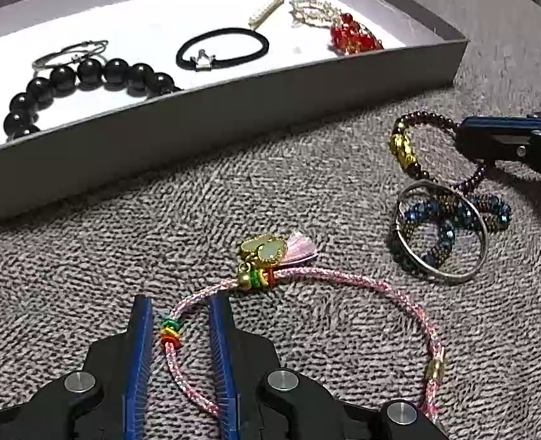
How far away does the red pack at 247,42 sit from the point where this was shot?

can't see any red pack

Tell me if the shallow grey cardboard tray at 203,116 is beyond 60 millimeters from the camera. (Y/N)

Y

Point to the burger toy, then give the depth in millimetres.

not found

